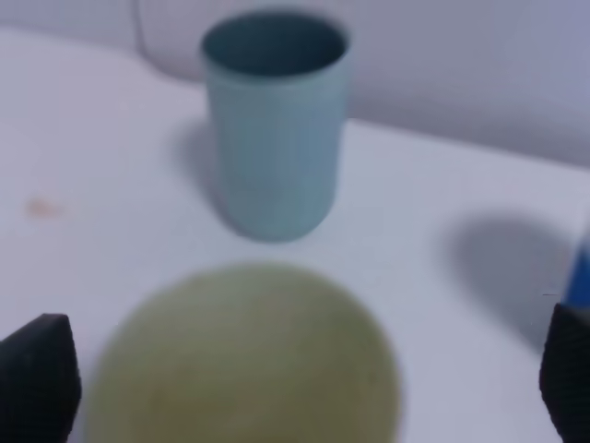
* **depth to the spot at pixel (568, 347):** 4 in
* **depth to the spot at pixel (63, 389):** 4 in
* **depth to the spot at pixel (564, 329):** 4 in
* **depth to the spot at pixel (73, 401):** 5 in
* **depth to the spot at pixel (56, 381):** 4 in
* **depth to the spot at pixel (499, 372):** 9 in
